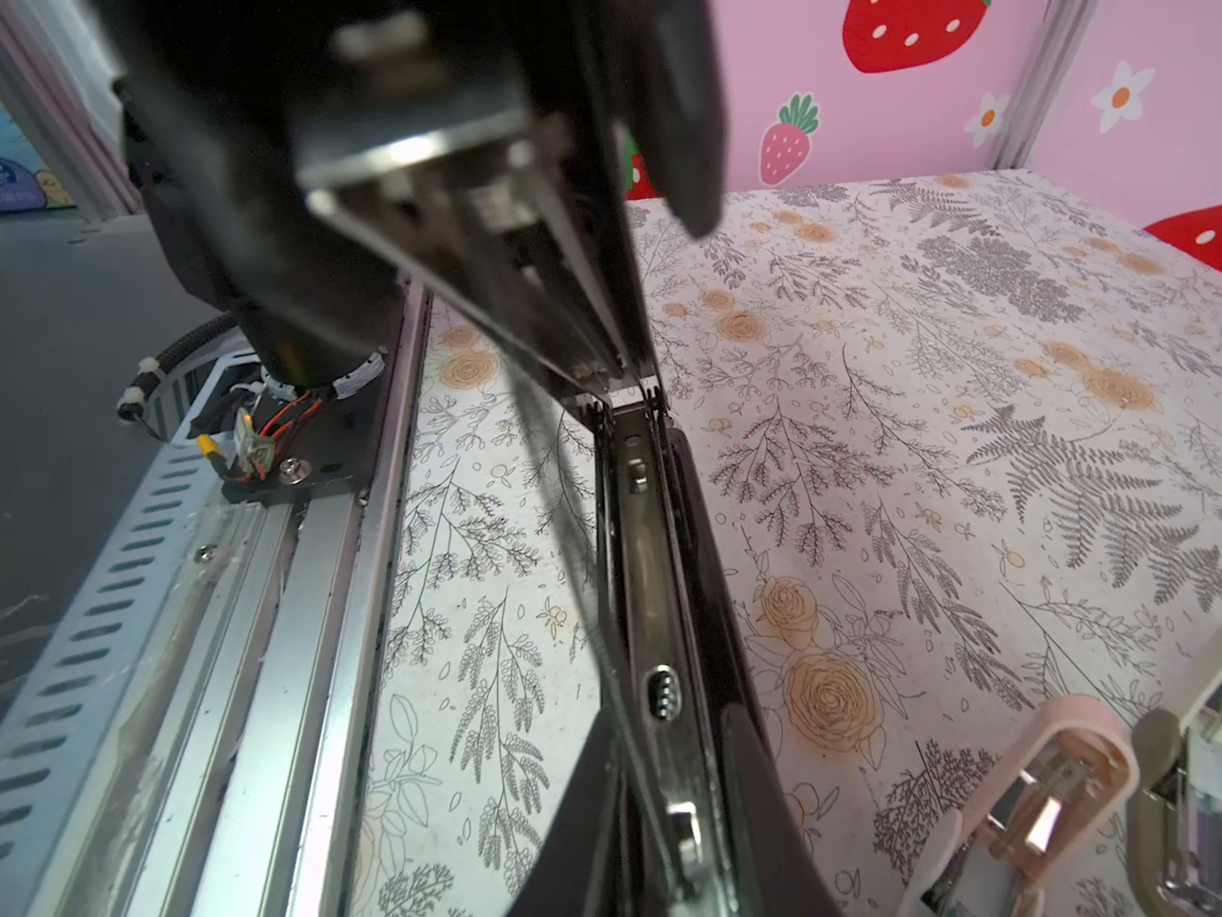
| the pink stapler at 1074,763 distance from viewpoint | 15 cm |
